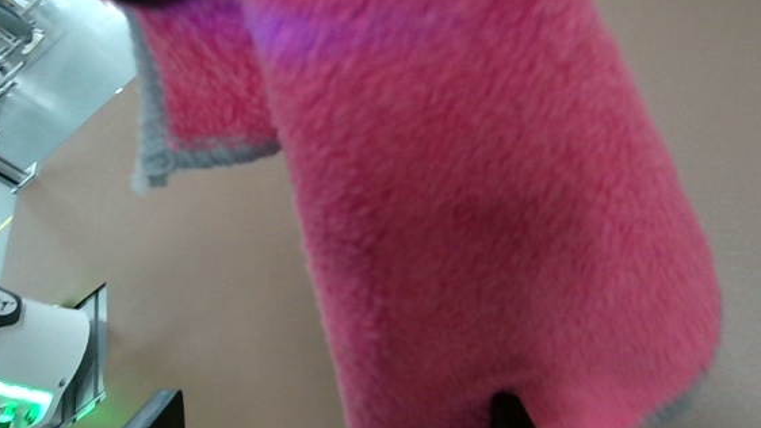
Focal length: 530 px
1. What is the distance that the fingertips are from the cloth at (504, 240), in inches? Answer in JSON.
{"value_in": 3.1}
